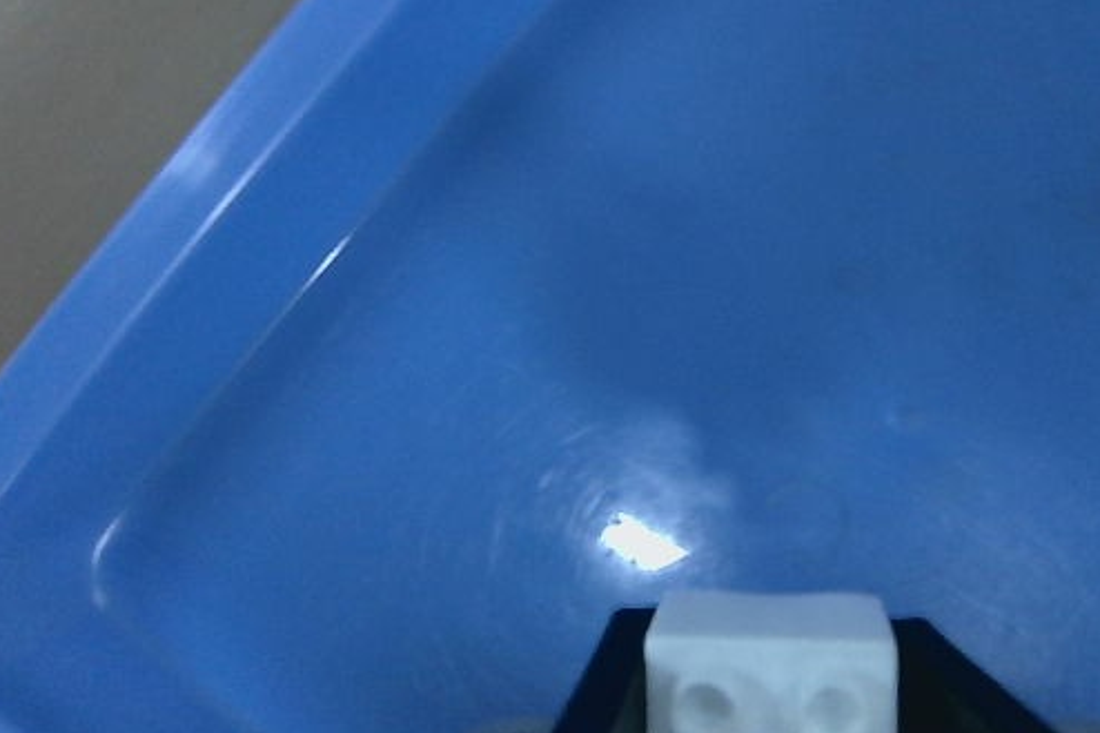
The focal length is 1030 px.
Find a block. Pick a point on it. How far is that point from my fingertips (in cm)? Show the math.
Where the fingertips would meet: pixel (780, 652), depth: about 16.0 cm
Block: pixel (771, 689), depth: about 12.9 cm
Forward = object depth - fingertip depth = 12.9 - 16.0 = -3.1 cm
Right of the fingertips: about -0.3 cm
Down from the fingertips: about -0.7 cm
Total distance = sqrt(forward^2 + right^2 + down^2) = sqrt((-3.1)^2 + (-0.3)^2 + (-0.7)^2) = 3.2 cm
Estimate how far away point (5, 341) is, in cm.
21.5
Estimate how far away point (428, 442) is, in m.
0.21
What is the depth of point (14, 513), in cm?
18.5
